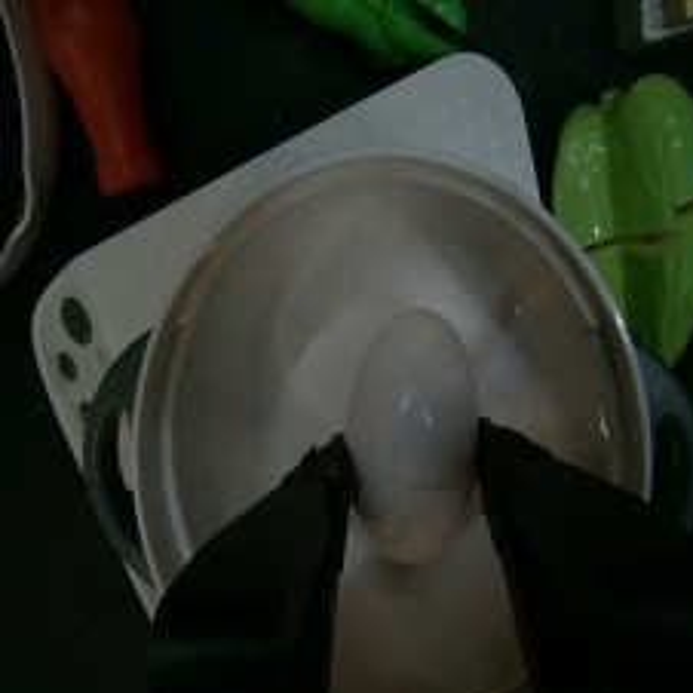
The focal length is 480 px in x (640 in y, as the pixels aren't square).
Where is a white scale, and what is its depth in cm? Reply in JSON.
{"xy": [492, 108], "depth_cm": 14.3}
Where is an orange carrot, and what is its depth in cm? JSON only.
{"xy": [93, 96], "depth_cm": 14.4}
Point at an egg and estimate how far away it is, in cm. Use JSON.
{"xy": [415, 433], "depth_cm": 12.2}
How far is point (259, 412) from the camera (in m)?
0.15
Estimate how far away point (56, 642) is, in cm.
22.3
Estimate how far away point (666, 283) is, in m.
0.14
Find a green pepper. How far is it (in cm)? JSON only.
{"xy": [645, 188], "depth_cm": 13.9}
